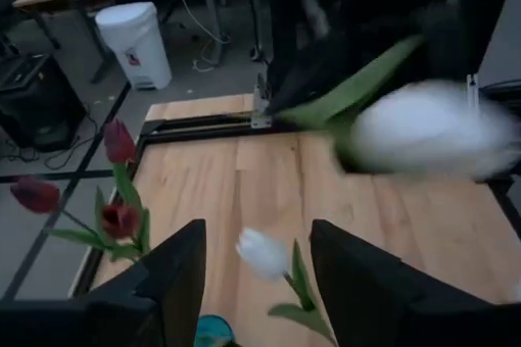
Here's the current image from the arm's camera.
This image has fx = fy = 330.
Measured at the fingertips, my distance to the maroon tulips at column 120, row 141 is 28.7 centimeters.
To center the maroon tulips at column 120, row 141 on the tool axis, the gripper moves 13.3 centimeters to the left and 2.7 centimeters down.
